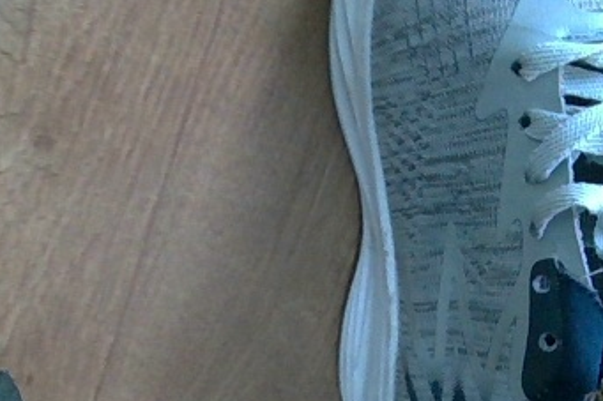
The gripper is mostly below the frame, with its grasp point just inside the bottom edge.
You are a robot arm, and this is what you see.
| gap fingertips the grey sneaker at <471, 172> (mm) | 118 |
